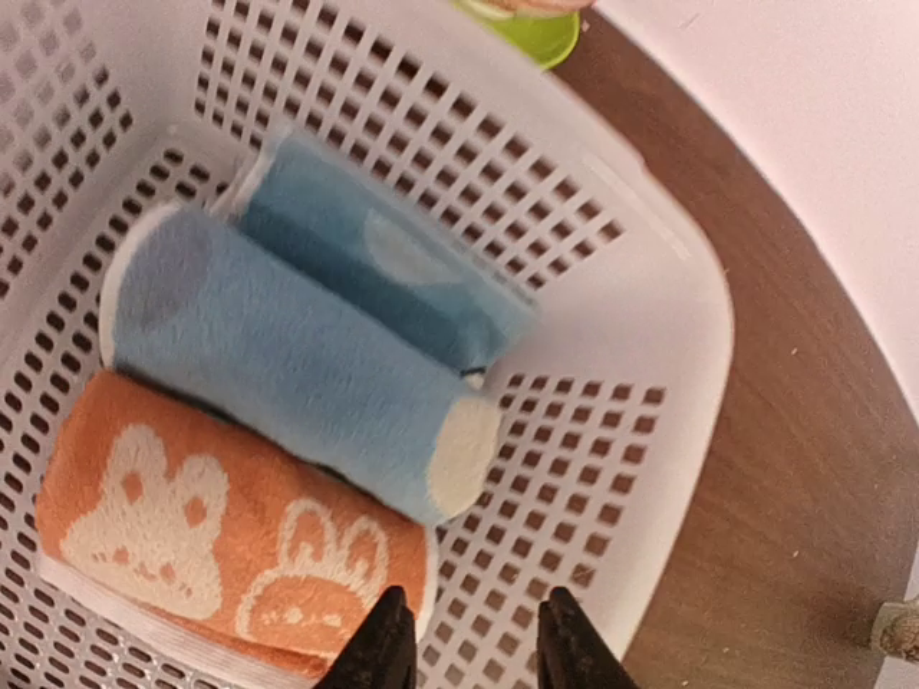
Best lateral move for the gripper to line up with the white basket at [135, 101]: left.
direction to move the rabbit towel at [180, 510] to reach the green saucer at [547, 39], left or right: right
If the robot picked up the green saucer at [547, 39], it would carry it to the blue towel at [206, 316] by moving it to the left in the frame.
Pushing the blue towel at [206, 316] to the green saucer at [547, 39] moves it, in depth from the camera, farther
